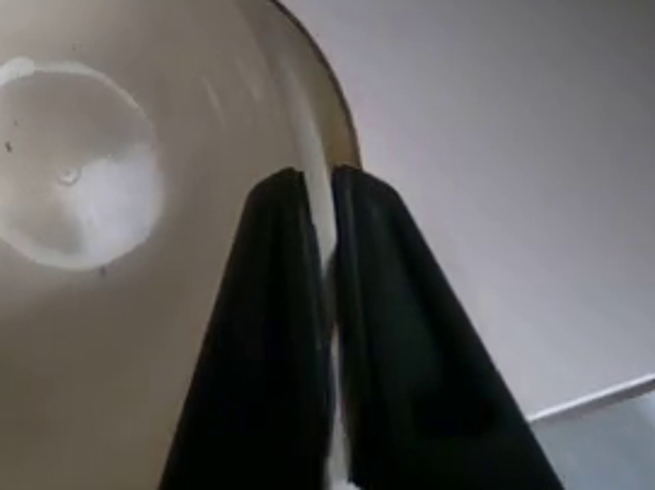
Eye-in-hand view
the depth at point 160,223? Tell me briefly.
16.8 centimeters, roughly.
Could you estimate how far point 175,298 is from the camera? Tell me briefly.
Maybe 16.4 centimeters.
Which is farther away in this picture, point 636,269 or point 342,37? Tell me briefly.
Point 342,37, by depth.
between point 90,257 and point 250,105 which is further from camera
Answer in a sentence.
I think point 90,257.
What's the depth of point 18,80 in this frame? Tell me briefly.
16.6 centimeters or so.
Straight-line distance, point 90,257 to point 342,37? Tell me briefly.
Roughly 8.1 centimeters in a straight line.
